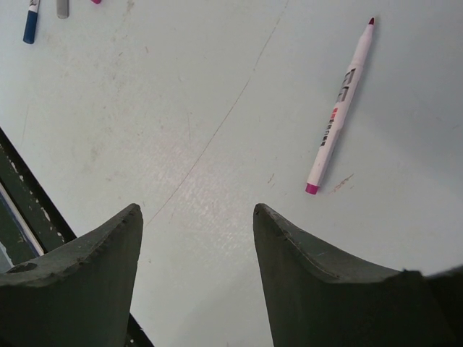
fingertips to the pink cap at <311, 188>, forward component along the approach axis only, in mm? 65 millimeters
Check the distance from my fingertips to the small blue pen cap at <32, 14>. Use mm. 411 millimeters
how much left or right till im lined up with the white pen at <356, 68>
Use mm. Right 116 millimeters
I need to center on the pink cap at <311, 188>. Shift left or right? Right
What's the distance from my viewpoint to the white pen at <356, 68>, in mm? 224 millimeters
